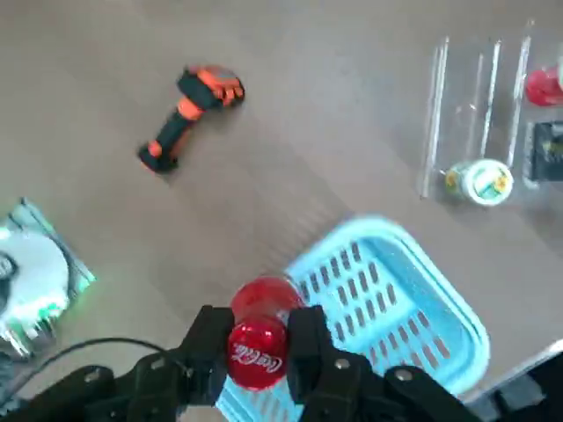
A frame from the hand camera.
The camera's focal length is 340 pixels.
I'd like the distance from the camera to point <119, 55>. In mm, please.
The camera is 578 millimetres from point <119, 55>.

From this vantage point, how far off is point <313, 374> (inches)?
The depth is 4.4 inches.

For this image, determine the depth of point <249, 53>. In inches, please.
It's 21.6 inches away.

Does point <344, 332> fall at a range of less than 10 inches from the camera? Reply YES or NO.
NO

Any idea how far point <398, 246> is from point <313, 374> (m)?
roughly 0.297 metres

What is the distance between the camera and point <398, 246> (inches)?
15.1 inches.

